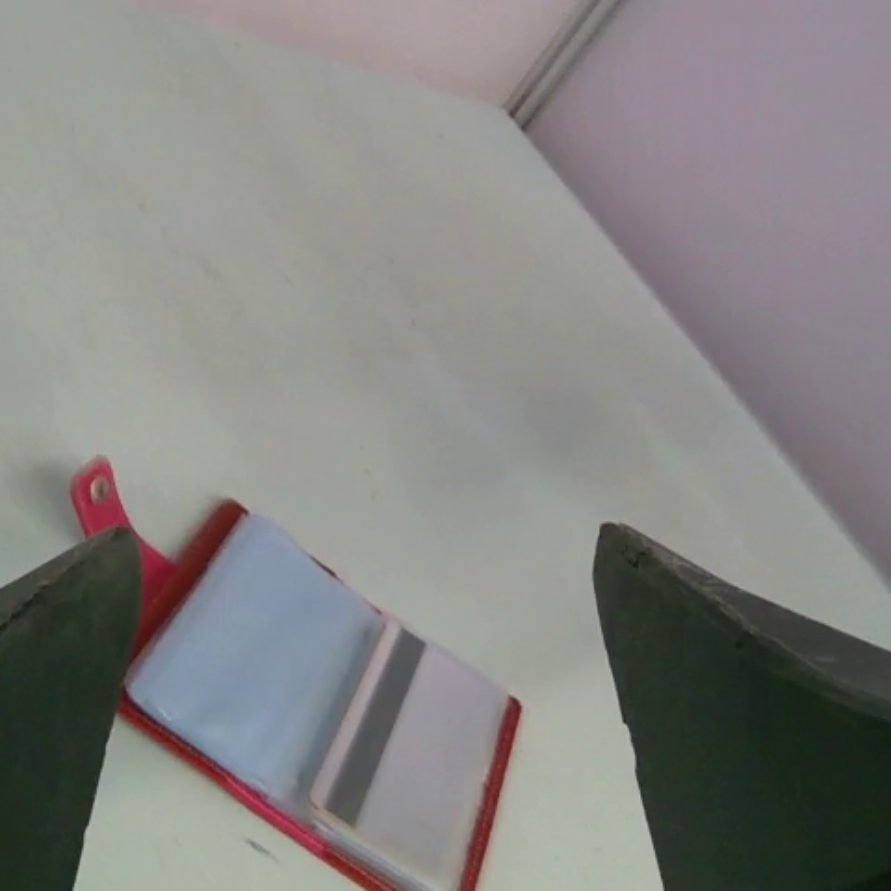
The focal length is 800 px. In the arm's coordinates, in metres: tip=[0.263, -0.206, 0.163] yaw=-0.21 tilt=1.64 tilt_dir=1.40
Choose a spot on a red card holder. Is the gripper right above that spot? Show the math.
Red card holder: pixel (171, 576)
Spot straight below the gripper: (122, 806)
Error right in the image ≈ 0.000 m
Error up in the image ≈ 0.083 m
Image right, in the arm's axes = (cos(yaw), sin(yaw)) = (cos(-0.21), sin(-0.21)) = (0.978, -0.208)
Image up, in the arm's axes = (-sin(yaw), cos(yaw)) = (0.208, 0.978)
Move = error right * image right + error up * image up = 0.000 * (0.978, -0.208) + 0.083 * (0.208, 0.978) = (0.017, 0.081) m
Goal = tip + move = (0.263, -0.206) + (0.017, 0.081) = (0.280, -0.125) m
Distance to move = sqrt(0.017^2 + 0.081^2) = 0.083 m
Lined up (within 0.02 m)? 0.083 >= 0.02, so no
